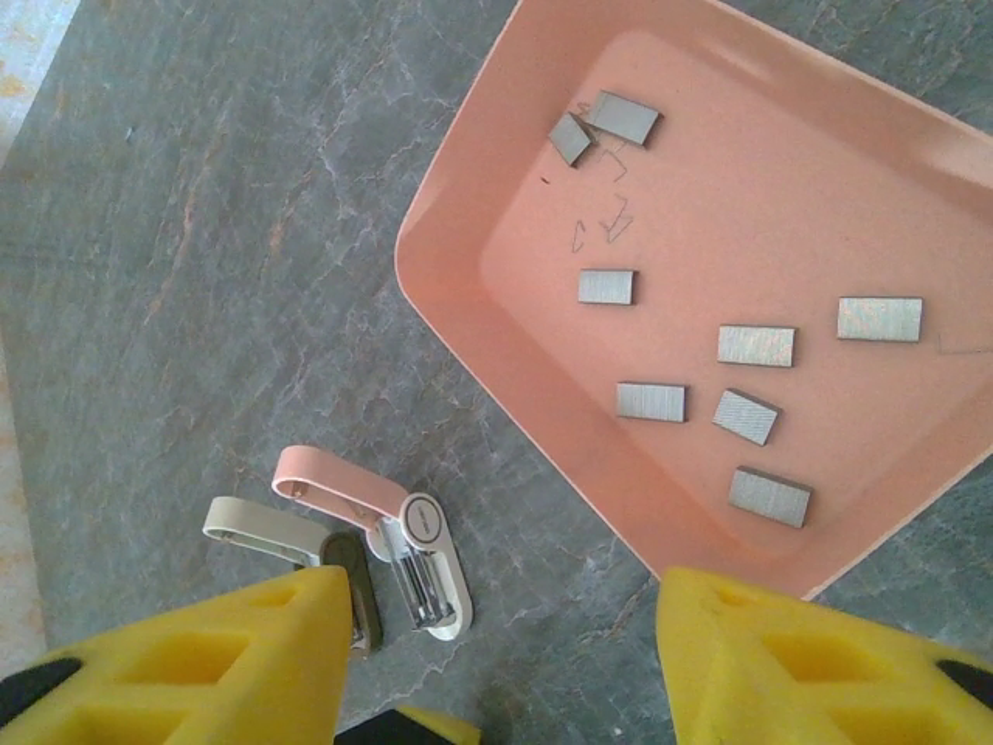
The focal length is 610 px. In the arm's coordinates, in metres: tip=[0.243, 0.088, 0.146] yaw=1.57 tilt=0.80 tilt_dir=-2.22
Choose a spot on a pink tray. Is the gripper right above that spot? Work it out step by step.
Pink tray: pixel (466, 295)
Where the gripper would land: (756, 475)
Error right in the picture ≈ -0.112 m
Error up in the picture ≈ 0.063 m
Picture right, in the arm's axes = (cos(yaw), sin(yaw)) = (cos(1.57), sin(1.57)) = (0.001, 1.000)
Picture up, in the arm's axes = (-sin(yaw), cos(yaw)) = (-1.000, 0.001)
Move = error right × picture right + error up × picture up = -0.112 × (0.001, 1.000) + 0.063 × (-1.000, 0.001) = (-0.063, -0.112) m
New position = tip + move = (0.243, 0.088) + (-0.063, -0.112) = (0.180, -0.024) m
Length of the move = √((-0.063)² + (-0.112)²) = 0.129 m
Lined up (within 0.02 m)? 0.129 ≥ 0.02, so no
